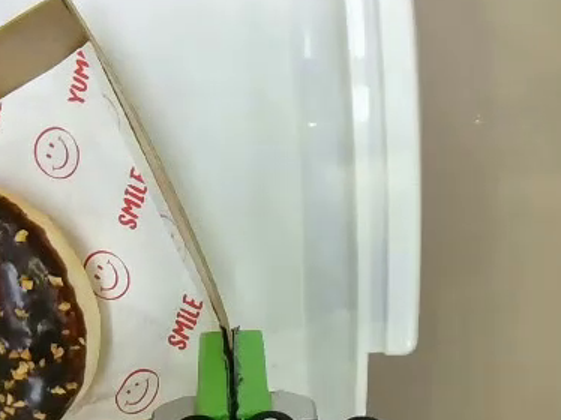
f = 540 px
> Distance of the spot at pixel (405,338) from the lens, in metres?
0.166 m
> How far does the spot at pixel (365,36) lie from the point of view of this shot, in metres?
0.145 m
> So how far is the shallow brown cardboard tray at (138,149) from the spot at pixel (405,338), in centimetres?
10.3 cm
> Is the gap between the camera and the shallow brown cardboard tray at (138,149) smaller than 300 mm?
yes
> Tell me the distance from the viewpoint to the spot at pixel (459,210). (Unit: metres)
0.185 m
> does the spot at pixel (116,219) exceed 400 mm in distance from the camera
no
